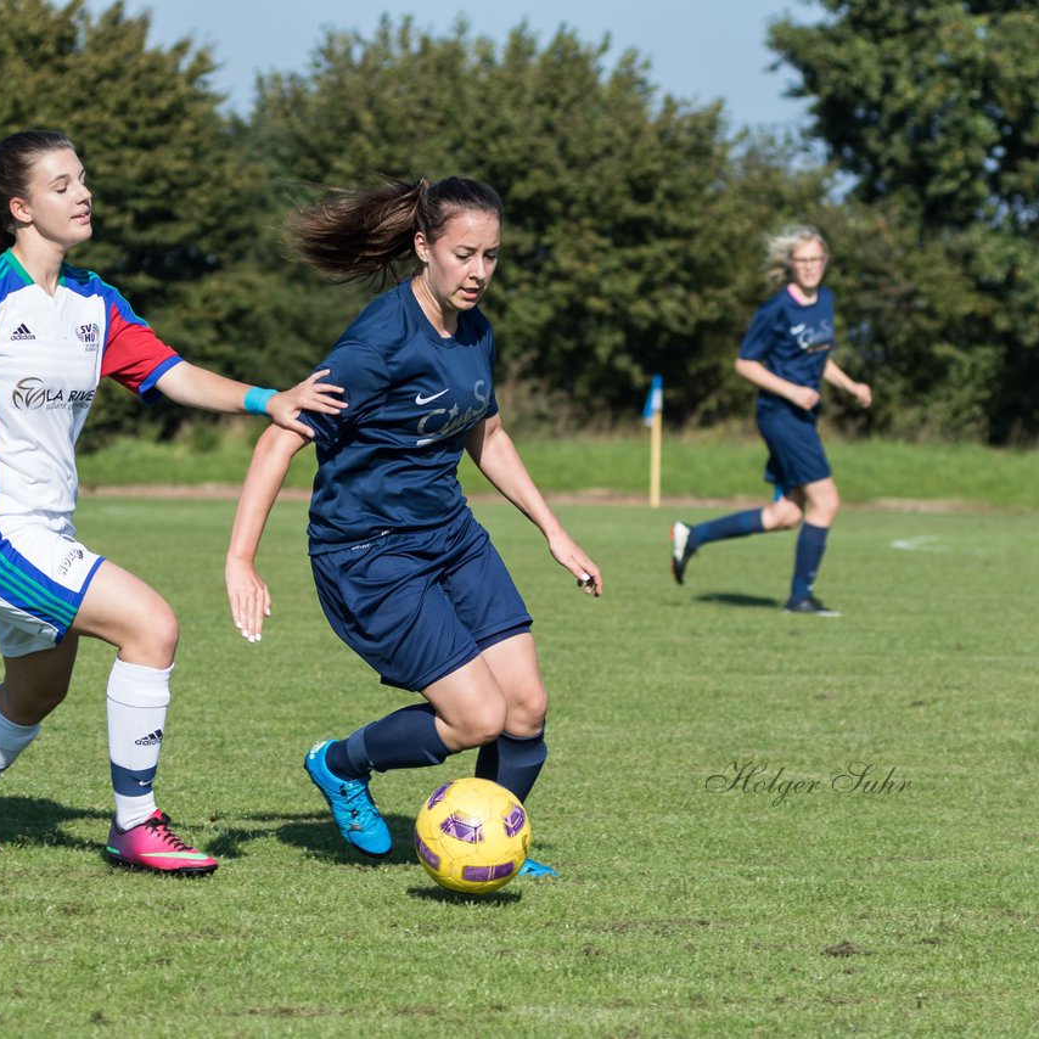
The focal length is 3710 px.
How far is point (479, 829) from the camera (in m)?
9.586
